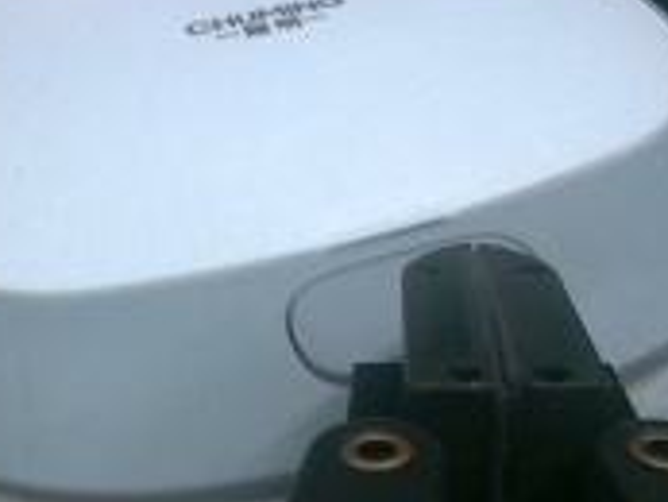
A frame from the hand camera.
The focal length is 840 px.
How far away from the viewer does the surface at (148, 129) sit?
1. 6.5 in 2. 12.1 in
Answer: 1
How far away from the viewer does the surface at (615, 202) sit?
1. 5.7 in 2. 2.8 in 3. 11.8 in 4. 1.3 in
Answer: 1
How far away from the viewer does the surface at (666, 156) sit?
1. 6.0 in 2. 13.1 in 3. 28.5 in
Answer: 1
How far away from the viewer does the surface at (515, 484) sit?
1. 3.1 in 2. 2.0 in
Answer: 1
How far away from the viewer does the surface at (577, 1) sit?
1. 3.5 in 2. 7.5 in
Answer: 2
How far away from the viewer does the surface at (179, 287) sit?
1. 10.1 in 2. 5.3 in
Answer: 2
